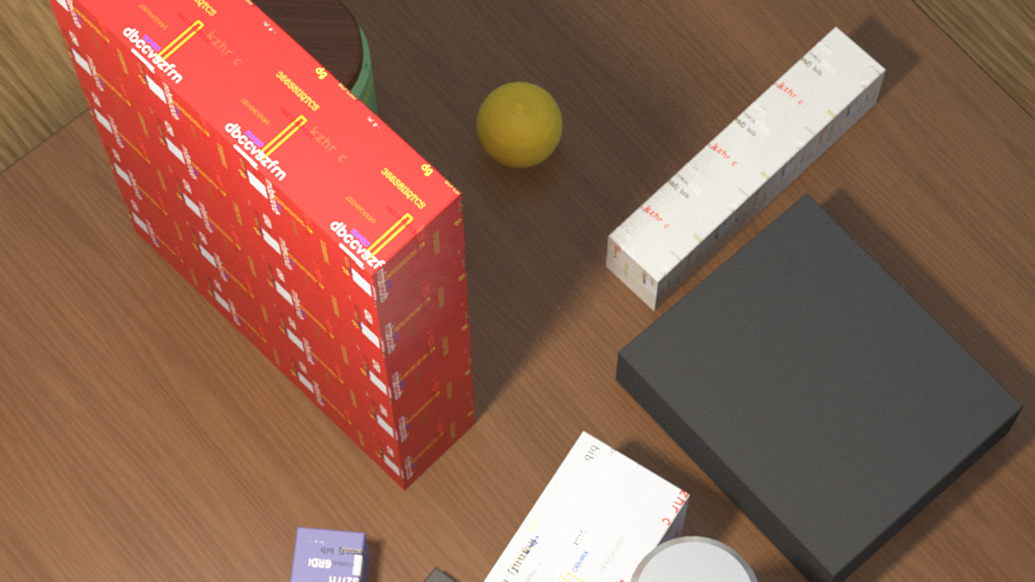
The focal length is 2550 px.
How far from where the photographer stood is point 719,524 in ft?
4.55

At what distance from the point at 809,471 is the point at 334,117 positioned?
0.37m

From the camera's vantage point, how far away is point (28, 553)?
54.37 inches

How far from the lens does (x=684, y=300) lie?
138.3cm

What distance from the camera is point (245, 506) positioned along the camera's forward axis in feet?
4.56

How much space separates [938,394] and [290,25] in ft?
1.32

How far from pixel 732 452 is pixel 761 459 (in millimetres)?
16

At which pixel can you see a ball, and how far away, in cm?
[519,125], 142.2 cm

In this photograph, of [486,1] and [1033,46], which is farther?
[1033,46]

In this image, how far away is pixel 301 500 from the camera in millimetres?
1391

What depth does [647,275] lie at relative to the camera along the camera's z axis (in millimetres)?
1394

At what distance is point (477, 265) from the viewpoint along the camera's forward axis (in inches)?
56.74

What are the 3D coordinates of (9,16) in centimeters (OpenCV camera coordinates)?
(-47.5, -25.7, 238.7)

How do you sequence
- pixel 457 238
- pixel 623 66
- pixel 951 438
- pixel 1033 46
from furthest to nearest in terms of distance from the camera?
pixel 1033 46 > pixel 623 66 > pixel 951 438 > pixel 457 238

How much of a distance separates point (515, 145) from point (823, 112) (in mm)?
172

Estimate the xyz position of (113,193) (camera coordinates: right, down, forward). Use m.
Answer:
(-0.231, -0.056, 1.458)

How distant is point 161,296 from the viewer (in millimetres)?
1435

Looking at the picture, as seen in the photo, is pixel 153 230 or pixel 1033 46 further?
pixel 1033 46
